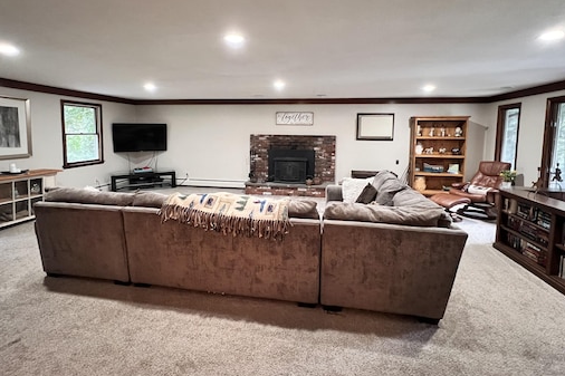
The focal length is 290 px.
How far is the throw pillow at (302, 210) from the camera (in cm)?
243.4
